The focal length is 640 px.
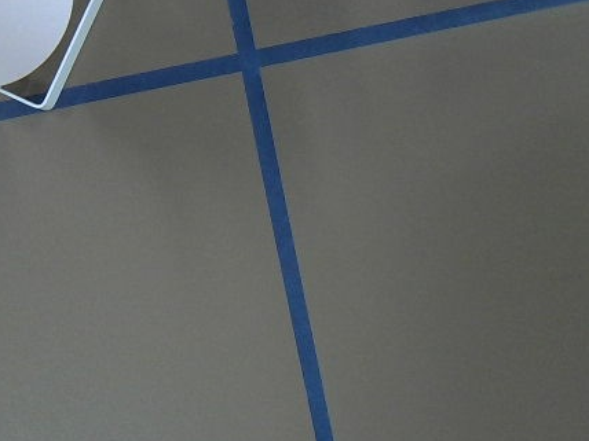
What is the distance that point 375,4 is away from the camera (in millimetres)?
345

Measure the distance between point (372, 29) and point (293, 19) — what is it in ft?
0.140

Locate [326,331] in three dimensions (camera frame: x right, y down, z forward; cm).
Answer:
(1.8, 6.2, 35.9)

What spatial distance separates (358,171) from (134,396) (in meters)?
0.177

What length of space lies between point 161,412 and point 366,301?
0.428ft

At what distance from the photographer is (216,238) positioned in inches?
13.80

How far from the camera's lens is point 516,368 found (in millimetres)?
367

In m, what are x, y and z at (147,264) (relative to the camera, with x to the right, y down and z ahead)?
(-0.081, 0.024, 0.349)

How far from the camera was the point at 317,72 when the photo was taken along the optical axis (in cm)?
34.7

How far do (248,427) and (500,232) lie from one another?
178mm

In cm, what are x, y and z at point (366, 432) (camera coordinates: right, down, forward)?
(4.1, 12.0, 36.5)

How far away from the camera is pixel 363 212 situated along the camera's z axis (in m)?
0.354

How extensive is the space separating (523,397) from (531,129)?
0.497 ft

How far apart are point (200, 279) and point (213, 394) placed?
0.216 ft

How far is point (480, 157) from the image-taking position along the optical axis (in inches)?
14.00

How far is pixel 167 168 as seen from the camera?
0.346 metres

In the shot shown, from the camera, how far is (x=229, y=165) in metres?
0.348

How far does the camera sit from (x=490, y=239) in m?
0.360
